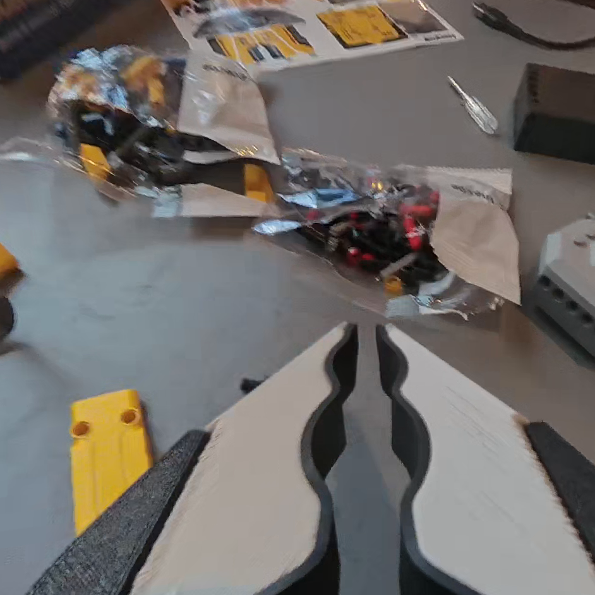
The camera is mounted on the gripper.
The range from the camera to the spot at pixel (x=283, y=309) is 23 centimeters.
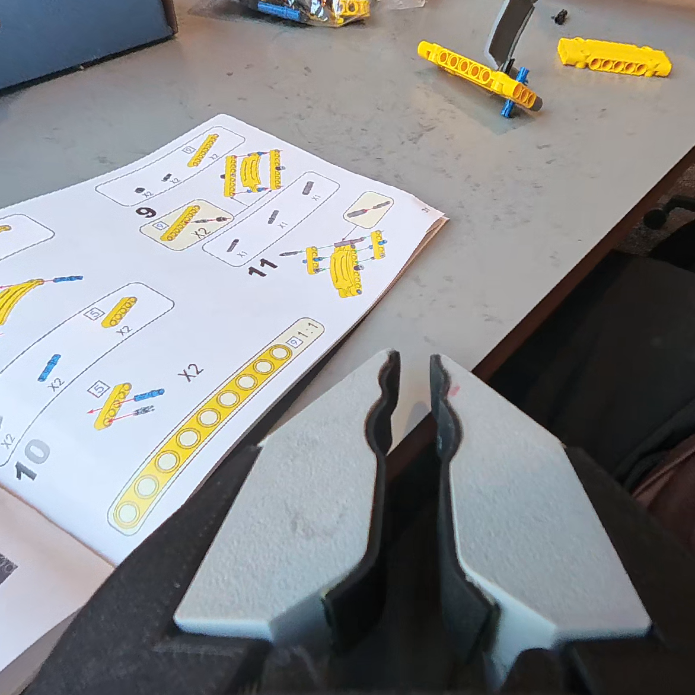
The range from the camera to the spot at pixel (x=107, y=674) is 6 centimeters.
